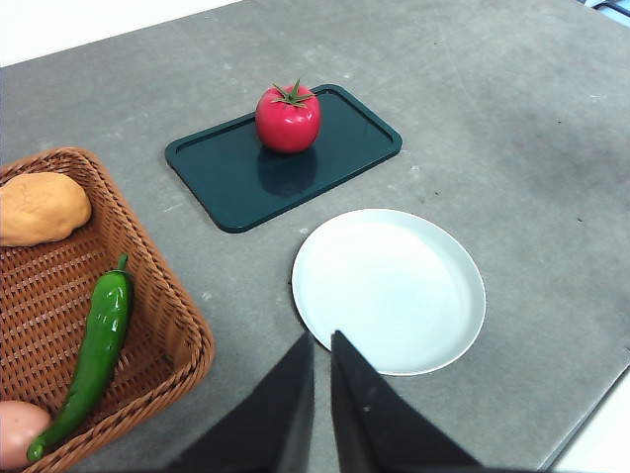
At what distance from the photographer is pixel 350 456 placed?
0.09m

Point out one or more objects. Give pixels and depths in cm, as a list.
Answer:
- glossy red tomato [288,118]: 51.4 cm
- white plate [387,290]: 44.6 cm
- dark green tray [227,172]: 53.4 cm
- brown wicker basket [158,327]: 38.1 cm
- green pepper [93,345]: 35.7 cm
- orange-yellow fruit [42,207]: 40.4 cm

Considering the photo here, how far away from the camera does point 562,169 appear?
1.899 ft

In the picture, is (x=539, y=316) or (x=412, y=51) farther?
(x=412, y=51)

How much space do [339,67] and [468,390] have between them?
1.657 ft

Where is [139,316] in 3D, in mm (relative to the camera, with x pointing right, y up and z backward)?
(-155, -71, -402)

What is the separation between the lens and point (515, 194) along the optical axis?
0.55 meters

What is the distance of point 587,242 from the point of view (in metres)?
0.51

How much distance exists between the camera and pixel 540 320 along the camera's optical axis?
0.44 m

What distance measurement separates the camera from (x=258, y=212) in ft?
1.63

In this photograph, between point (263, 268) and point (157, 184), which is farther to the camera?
point (157, 184)

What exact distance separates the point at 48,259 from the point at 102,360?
14.1 cm

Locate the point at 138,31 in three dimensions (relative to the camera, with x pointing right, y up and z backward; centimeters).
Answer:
(-27.8, 32.5, -72.0)

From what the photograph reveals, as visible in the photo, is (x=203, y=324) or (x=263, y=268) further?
(x=263, y=268)

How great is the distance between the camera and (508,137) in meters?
0.61

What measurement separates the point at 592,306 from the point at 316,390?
0.29 meters

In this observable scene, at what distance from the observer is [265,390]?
90 mm

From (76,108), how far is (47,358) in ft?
1.17
